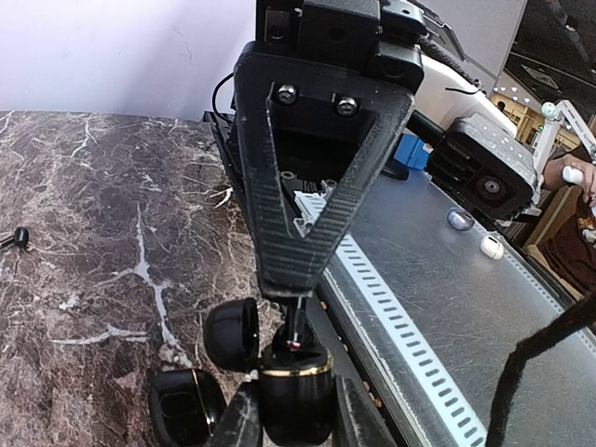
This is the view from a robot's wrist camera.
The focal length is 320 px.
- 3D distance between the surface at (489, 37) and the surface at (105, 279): 1.489 m
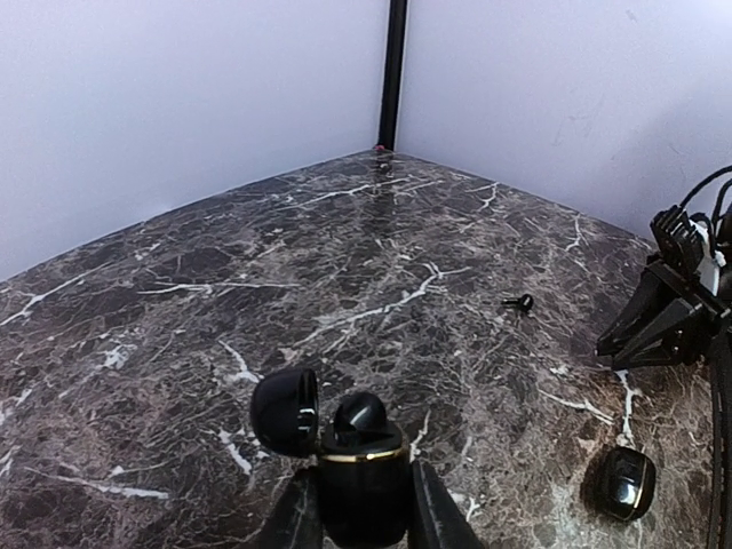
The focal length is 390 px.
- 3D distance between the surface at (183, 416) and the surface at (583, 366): 0.332 m
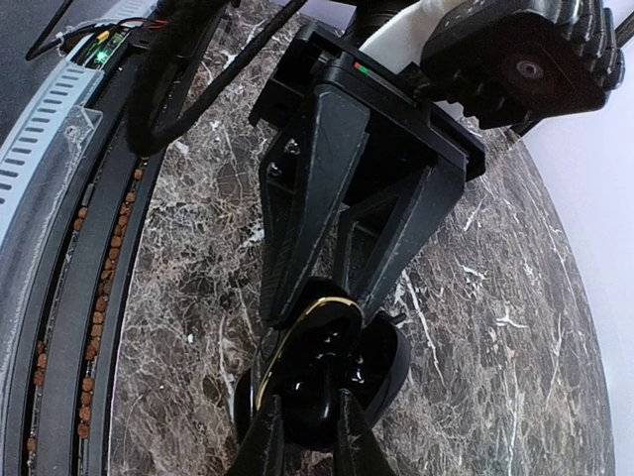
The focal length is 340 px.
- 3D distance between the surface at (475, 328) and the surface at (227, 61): 0.373 m
